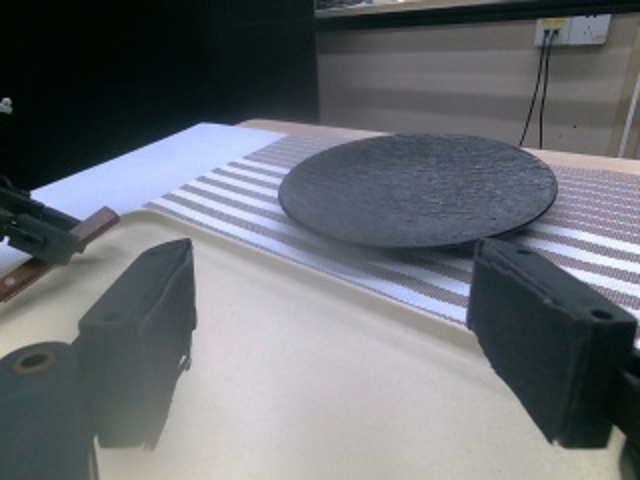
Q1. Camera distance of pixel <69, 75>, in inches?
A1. 30.4

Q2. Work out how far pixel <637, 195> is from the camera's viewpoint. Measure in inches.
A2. 13.2

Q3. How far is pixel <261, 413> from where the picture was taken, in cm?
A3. 19.6

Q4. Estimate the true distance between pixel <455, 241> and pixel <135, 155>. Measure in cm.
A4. 46.6

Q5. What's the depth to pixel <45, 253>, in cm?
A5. 28.1

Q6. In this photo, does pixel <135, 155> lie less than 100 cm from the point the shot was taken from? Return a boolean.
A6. True

